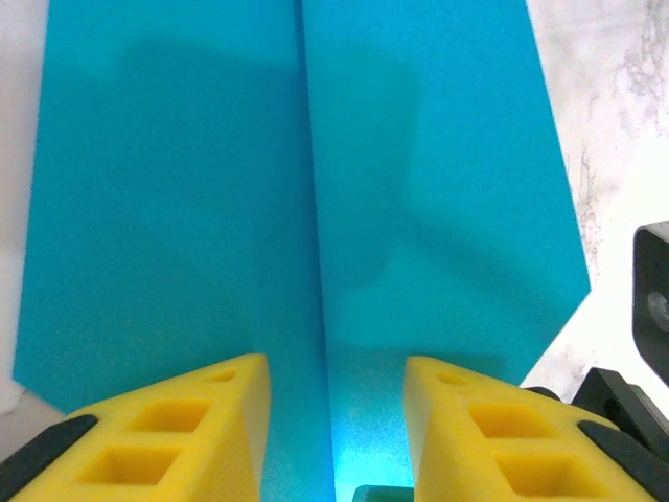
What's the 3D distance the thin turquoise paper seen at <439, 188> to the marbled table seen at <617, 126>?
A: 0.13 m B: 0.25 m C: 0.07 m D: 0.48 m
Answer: B
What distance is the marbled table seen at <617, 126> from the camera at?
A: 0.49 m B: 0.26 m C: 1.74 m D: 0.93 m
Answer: B
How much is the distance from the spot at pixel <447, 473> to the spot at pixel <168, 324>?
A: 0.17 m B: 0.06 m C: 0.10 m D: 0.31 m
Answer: B
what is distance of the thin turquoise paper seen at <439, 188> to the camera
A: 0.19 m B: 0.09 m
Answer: B
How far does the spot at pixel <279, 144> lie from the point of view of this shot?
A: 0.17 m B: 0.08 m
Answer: B
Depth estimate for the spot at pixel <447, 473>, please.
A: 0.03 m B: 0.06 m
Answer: B
